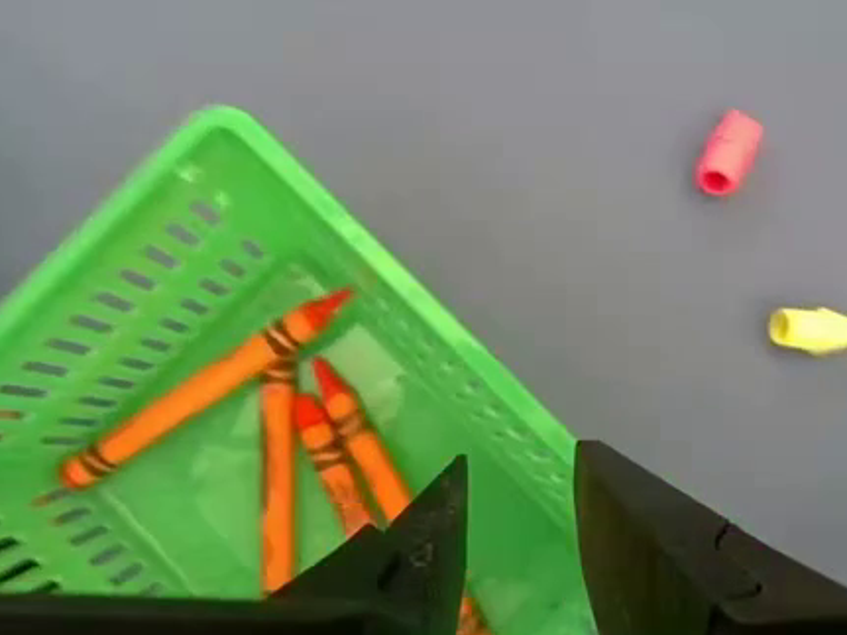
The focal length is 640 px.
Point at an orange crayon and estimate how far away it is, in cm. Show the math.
Pixel: (276, 343)
Endpoints: (63, 481), (346, 299)
Apparent span = √((346 − 63)² + (481 − 299)²) = 336 px
Actual span ≈ 8.8 cm
Distance = focal length × actual span ÷ apparent span = 640 × 8.8 ÷ 336 = 16.8 cm
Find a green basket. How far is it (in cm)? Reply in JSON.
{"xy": [219, 238], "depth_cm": 15.0}
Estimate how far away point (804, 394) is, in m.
0.18
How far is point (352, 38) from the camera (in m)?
0.18
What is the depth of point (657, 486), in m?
0.09
